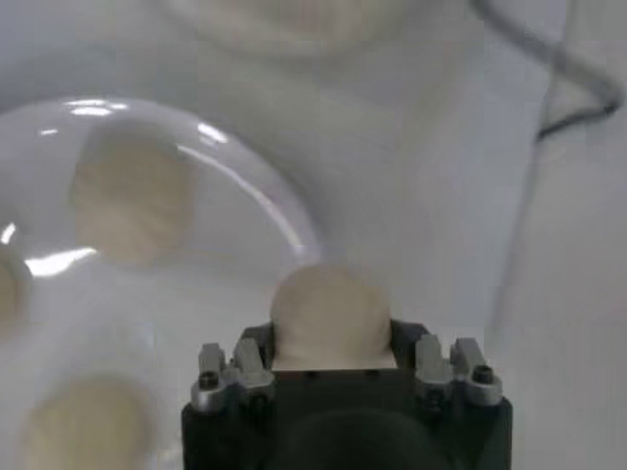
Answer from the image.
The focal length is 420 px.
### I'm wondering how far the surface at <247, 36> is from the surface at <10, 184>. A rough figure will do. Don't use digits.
Twenty-one centimetres

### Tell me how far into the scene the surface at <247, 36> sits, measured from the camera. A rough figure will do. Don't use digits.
Thirty-four centimetres

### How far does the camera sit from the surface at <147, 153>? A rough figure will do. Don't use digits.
Thirty-two centimetres

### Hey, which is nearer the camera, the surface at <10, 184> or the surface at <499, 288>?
The surface at <10, 184>

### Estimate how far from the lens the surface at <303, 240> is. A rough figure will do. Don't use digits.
Thirty-four centimetres

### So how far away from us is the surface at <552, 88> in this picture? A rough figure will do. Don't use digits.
Forty-two centimetres

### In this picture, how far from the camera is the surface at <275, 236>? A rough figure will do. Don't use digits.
Thirty-four centimetres

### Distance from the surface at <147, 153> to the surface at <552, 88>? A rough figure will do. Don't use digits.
Thirty-nine centimetres

